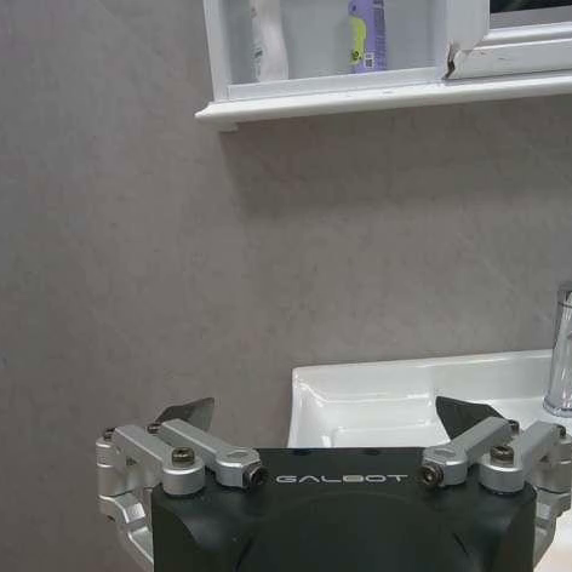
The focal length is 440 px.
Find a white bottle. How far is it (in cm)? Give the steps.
Position in the image: (270, 59)
Opposite edges: (254, 41), (284, 38)
Span in the image = sqrt((284 - 254)**2 + (41 - 38)**2) = 30 px
Actual span ~ 3.7 cm
Depth = focal length * actual span / span in the image = 440 * 3.7 / 30 = 54.3 cm
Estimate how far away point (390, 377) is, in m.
0.669
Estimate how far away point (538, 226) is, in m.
0.629
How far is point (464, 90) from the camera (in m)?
0.494
